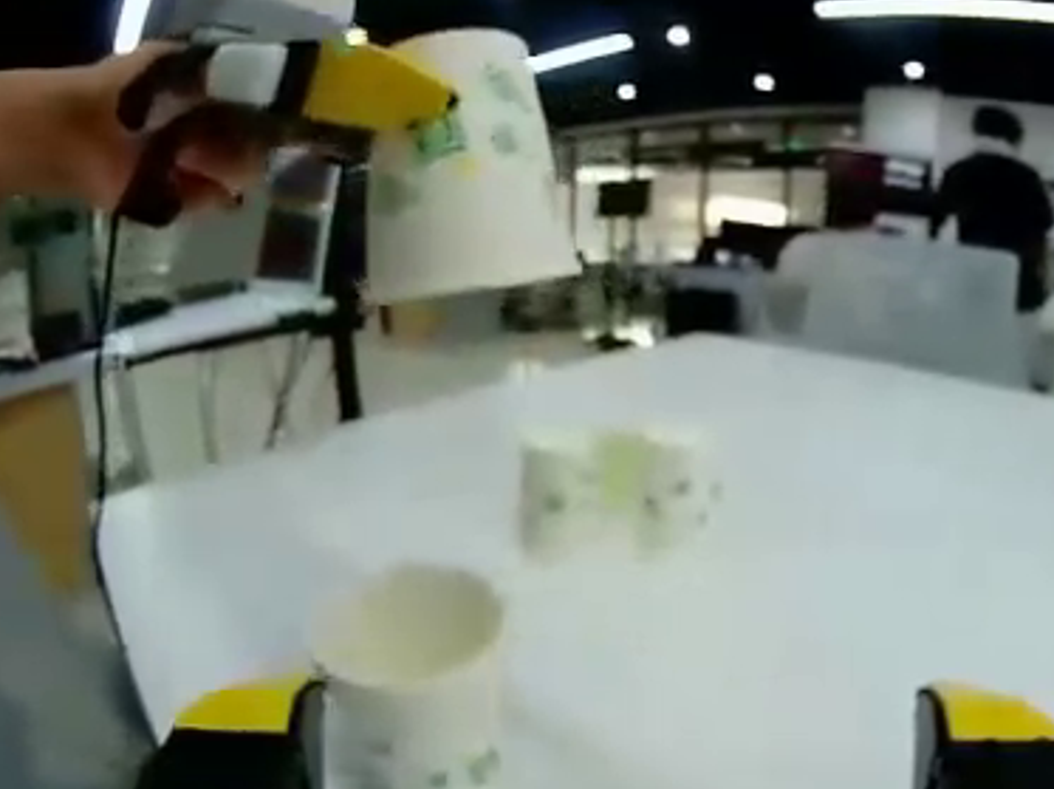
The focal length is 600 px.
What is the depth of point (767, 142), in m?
5.26
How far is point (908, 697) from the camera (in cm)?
26.6
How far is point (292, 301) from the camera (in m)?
0.66
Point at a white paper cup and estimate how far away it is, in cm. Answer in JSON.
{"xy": [560, 510], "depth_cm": 39.0}
